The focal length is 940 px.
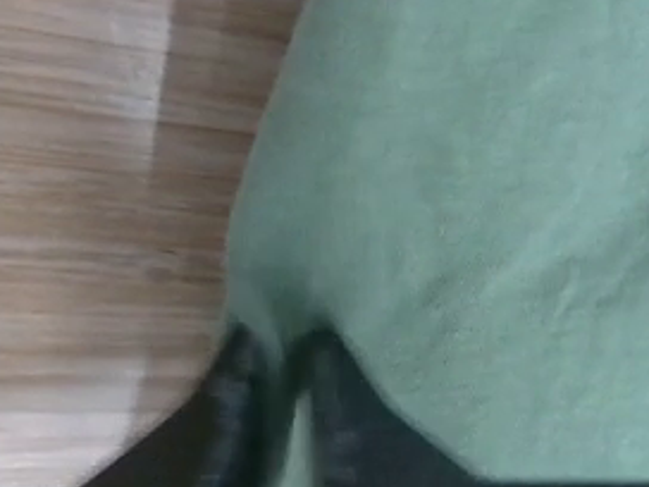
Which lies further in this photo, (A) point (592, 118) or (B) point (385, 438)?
(A) point (592, 118)

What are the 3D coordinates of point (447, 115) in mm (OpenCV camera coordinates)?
(20, -20, 150)

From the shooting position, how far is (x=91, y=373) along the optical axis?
14.7cm

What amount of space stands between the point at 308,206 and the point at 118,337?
36mm

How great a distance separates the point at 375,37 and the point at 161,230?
4.4cm

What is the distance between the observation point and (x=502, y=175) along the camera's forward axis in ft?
0.52

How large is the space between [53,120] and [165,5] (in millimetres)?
22

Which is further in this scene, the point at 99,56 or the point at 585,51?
the point at 585,51

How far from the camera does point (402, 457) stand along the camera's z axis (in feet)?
0.30

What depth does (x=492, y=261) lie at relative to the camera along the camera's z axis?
16.4cm

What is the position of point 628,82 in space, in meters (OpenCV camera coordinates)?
(0.052, -0.028, 0.161)

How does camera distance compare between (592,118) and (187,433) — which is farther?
(592,118)

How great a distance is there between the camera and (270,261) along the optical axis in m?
0.15

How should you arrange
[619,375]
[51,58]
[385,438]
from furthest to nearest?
[619,375]
[51,58]
[385,438]

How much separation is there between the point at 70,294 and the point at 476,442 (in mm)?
82

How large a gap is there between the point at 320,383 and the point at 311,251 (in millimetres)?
38

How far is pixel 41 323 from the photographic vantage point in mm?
140

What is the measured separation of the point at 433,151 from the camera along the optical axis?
0.498 ft

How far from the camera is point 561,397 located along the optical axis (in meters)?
0.18

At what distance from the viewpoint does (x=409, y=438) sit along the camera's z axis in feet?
0.32

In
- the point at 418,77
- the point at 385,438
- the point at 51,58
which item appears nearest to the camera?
the point at 385,438

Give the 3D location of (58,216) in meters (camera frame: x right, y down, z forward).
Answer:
(-0.038, -0.004, 0.135)

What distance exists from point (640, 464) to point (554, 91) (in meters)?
0.09
